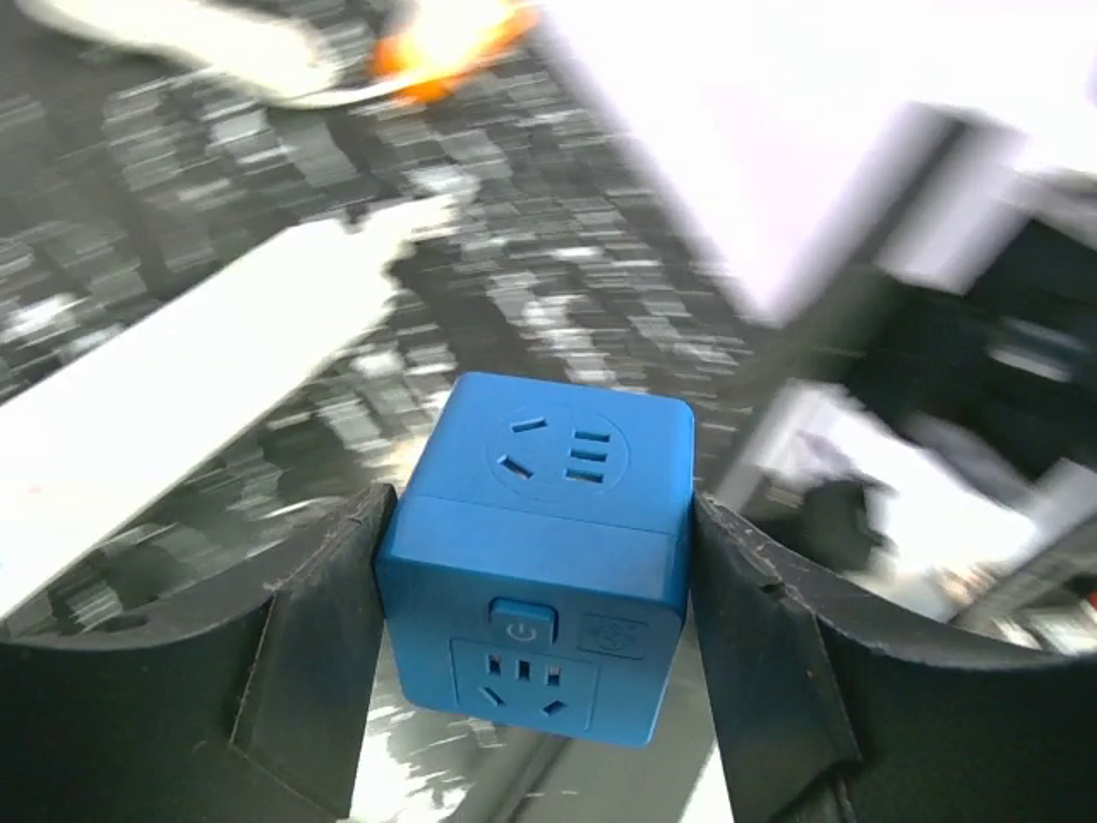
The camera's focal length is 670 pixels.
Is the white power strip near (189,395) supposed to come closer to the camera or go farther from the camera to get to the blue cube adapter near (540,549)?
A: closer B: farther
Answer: A
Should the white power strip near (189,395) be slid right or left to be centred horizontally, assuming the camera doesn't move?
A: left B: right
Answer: B
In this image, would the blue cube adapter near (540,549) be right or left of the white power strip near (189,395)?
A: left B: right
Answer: B
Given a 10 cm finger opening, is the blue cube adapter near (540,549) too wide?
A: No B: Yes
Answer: A
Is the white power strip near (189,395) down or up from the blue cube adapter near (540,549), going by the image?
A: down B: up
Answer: B
